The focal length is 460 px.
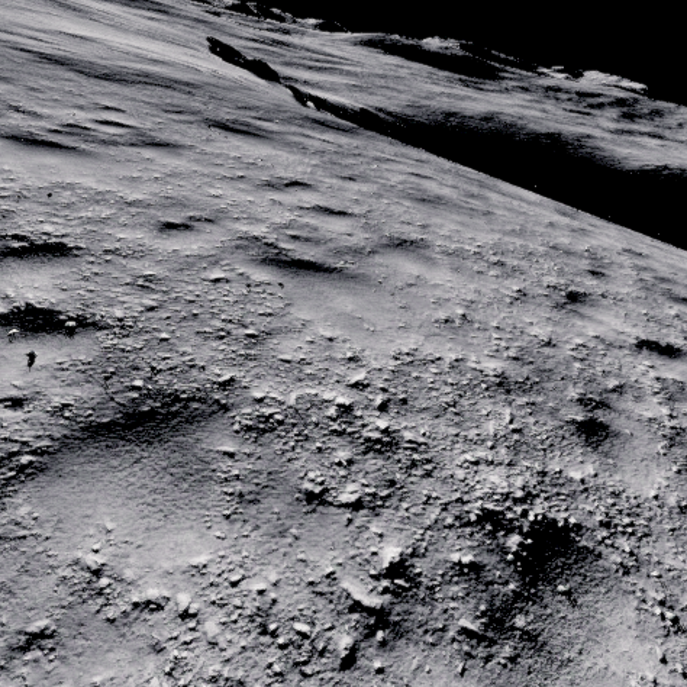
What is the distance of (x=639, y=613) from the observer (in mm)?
2450

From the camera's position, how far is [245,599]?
1.95 meters

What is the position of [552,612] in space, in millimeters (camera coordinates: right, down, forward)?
(953, 1228, 2316)

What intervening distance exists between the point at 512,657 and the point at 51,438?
232cm

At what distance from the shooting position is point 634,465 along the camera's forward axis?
11.1ft

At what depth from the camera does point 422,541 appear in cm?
242

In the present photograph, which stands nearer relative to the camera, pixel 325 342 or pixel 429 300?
pixel 325 342

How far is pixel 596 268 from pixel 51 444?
7306mm

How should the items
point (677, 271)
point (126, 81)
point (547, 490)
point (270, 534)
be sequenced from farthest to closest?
point (126, 81) > point (677, 271) > point (547, 490) > point (270, 534)

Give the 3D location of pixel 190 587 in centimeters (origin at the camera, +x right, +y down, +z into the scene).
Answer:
(-63, 99, 192)

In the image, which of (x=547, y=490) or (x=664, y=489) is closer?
(x=547, y=490)

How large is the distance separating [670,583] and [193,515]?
2.48 meters

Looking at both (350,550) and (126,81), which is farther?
(126,81)

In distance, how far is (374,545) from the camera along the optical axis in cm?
232

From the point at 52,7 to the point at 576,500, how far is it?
29.7 meters

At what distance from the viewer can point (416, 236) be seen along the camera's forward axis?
20.6ft

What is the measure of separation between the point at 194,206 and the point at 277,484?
3843 millimetres

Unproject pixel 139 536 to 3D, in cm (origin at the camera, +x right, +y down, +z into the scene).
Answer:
(-89, 83, 201)

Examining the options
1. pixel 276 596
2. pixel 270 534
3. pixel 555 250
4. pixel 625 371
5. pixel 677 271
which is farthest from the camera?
pixel 677 271

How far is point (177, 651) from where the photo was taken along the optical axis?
68.2 inches

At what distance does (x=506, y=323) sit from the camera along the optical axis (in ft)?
15.5

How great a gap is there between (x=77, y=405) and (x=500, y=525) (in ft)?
7.83

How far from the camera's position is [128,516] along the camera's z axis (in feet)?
6.78
